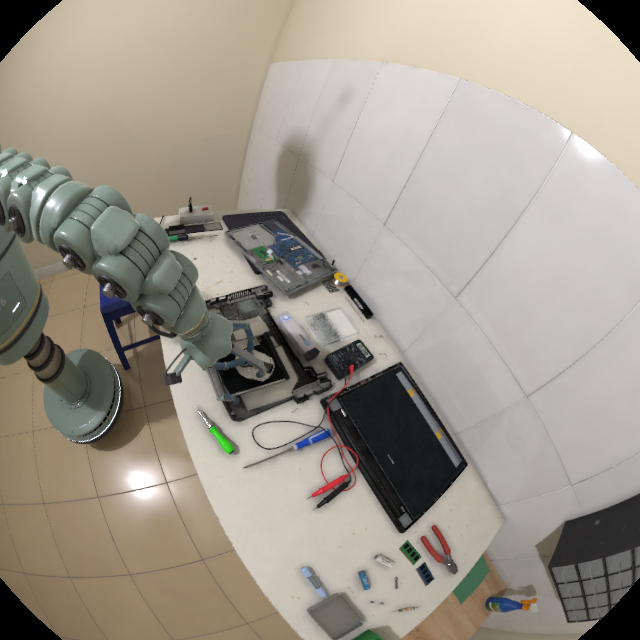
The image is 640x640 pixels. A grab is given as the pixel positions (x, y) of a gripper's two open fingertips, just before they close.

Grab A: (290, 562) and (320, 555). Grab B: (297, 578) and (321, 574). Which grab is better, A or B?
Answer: B

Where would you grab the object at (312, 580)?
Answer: [[304, 590], [327, 580]]

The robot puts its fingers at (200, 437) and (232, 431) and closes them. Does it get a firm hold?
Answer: Yes

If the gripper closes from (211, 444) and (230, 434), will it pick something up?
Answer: Yes

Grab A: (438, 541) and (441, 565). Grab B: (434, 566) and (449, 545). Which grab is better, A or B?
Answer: B

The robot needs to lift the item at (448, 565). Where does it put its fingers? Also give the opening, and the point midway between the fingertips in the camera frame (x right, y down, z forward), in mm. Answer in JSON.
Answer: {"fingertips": [[429, 565], [450, 540]], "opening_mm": 86, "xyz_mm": [287, 555, 351]}

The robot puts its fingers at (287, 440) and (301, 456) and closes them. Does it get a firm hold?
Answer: Yes

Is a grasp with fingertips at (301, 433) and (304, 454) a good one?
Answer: Yes

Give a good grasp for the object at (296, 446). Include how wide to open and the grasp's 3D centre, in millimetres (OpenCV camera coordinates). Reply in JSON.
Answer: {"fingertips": [[298, 433], [310, 453]], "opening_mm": 51, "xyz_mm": [-32, 256, 470]}

